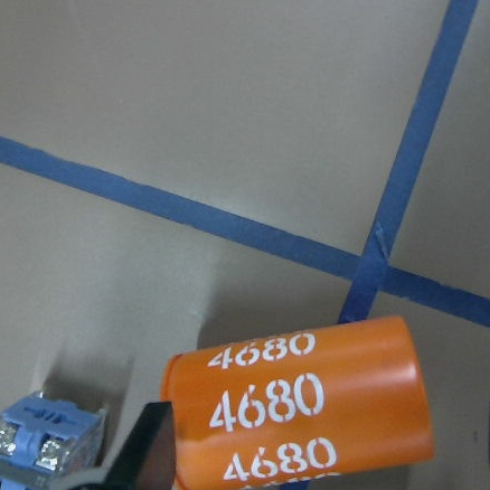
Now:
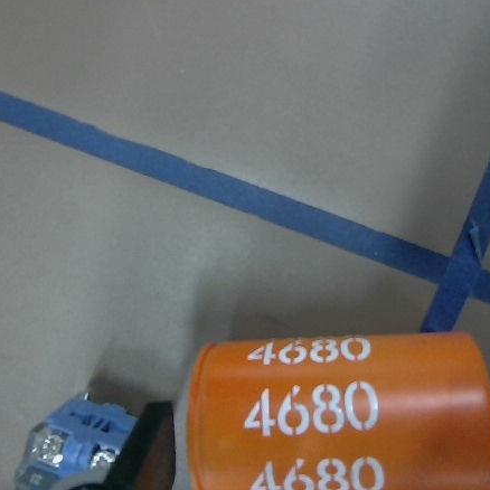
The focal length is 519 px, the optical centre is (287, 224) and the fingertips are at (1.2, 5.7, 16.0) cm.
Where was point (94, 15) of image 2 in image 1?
[40, 52]
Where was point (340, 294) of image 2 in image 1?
[268, 294]
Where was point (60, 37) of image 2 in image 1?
[9, 72]
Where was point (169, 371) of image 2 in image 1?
[116, 370]
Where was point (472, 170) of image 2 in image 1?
[376, 180]
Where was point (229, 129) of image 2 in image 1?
[164, 150]
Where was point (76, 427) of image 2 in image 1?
[28, 420]
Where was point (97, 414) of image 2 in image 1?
[50, 409]
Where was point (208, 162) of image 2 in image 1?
[146, 180]
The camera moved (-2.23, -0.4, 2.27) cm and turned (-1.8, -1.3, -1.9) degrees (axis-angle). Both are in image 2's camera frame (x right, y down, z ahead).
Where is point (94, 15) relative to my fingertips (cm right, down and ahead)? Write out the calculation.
Same point in image 1: (40, 52)
Lens distortion: small
Without the rotation = (40, 52) rotated by (1.8, 1.3, 1.9) degrees = (58, 28)
Disparity in x = 58 − 94 = -36 px
Pixels from centre = 58 − 287 = -229 px
Depth = (focal length × move right − pixels from centre × move ahead) ÷ disparity = (519 × (-2.23) − (-229) × 2.27) ÷ (-36) = (-1157.37 − (-519.83)) ÷ (-36) = -637.54 ÷ (-36) = 17.7 cm
Right of the camera = (x − centre x) × depth ÷ focal length = (94 − 287) × 17.7 ÷ 519 = -6.6 cm
Down from the camera = (y − centre y) × depth ÷ focal length = (15 − 224) × 17.7 ÷ 519 = -7.1 cm
Offset = (right, down, depth) − fingertips = (-6.6, -7.1, 17.7) − (1.2, 5.7, 16.0) = (-7.8, -12.8, 1.7) cm
Is that point where the fingertips would close? no
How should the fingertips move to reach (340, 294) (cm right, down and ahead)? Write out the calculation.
Same point in image 1: (268, 294)
Lens distortion: small
Without the rotation = (268, 294) rotated by (1.8, 1.3, 1.9) degrees = (278, 277)
Disparity in x = 278 − 340 = -62 px
Pixels from centre = 278 − 287 = -9 px
Depth = (focal length × move right − pixels from centre × move ahead) ÷ disparity = (519 × (-2.23) − (-9) × 2.27) ÷ (-62) = (-1157.37 − (-20.43)) ÷ (-62) = -1136.94 ÷ (-62) = 18.3 cm
Right of the camera = (x − centre x) × depth ÷ focal length = (340 − 287) × 18.3 ÷ 519 = 1.9 cm
Down from the camera = (y − centre y) × depth ÷ focal length = (294 − 224) × 18.3 ÷ 519 = 2.5 cm
Offset = (right, down, depth) − fingertips = (1.9, 2.5, 18.3) − (1.2, 5.7, 16.0) = (0.7, -3.2, 2.3) cm
Is that point where the fingertips would close? no
